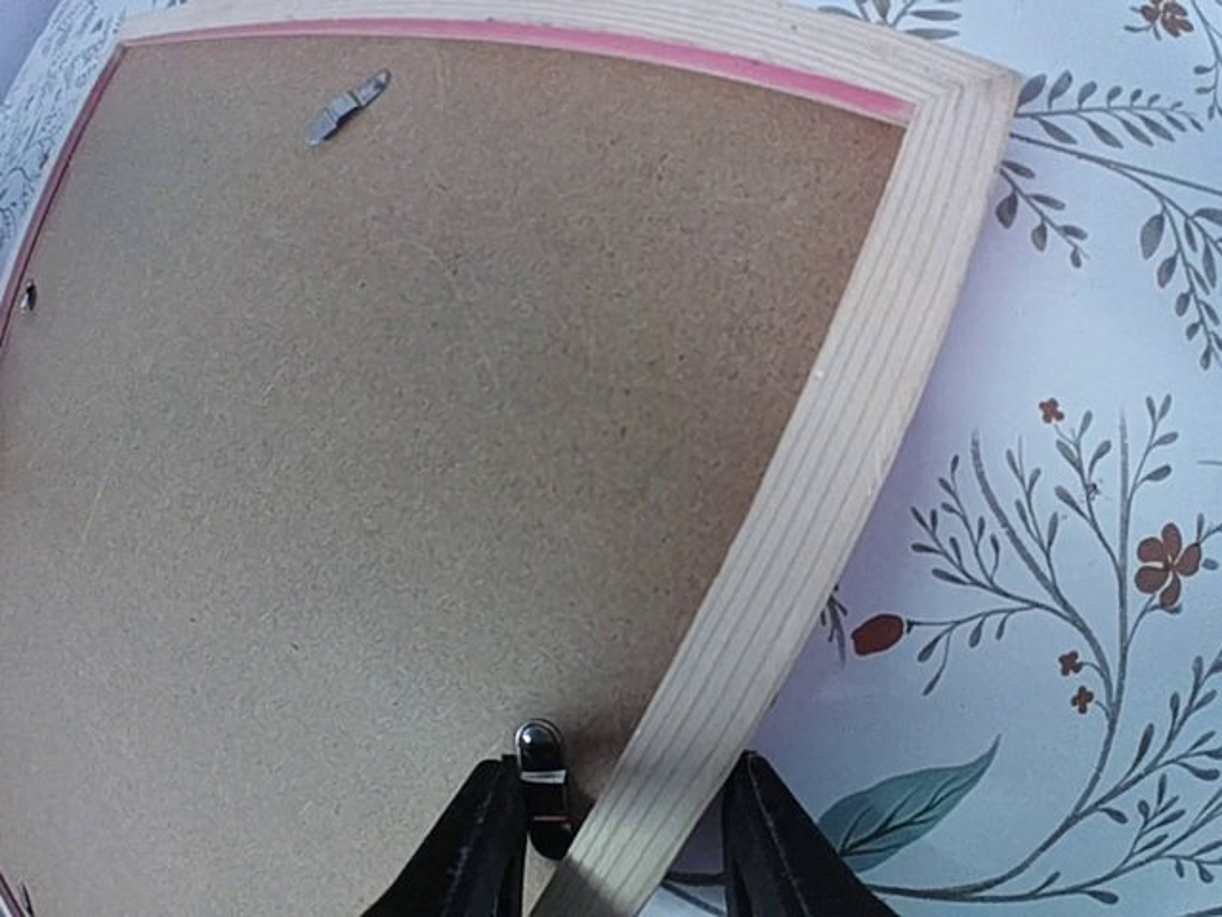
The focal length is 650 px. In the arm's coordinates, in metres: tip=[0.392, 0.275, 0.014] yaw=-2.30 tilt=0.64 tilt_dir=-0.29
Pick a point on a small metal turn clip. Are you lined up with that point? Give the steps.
Small metal turn clip: at (354, 100)
Going straight down, the gripper lands at: (622, 788)
Error right in the image ≈ -0.064 m
Error up in the image ≈ 0.144 m
Image right, in the arm's axes = (cos(yaw), sin(yaw)) = (cos(-2.30), sin(-2.30)) = (-0.666, -0.746)
Image up, in the arm's axes = (-sin(yaw), cos(yaw)) = (0.746, -0.666)
Move = error right * image right + error up * image up = -0.064 * (-0.666, -0.746) + 0.144 * (0.746, -0.666) = (0.150, -0.048) m
Goal = tip + move = (0.392, 0.275) + (0.150, -0.048) = (0.542, 0.227) m
Distance to move = sqrt(0.150^2 + (-0.048)^2) = 0.157 m
Lined up (within 0.02 m)? 0.157 >= 0.02, so no
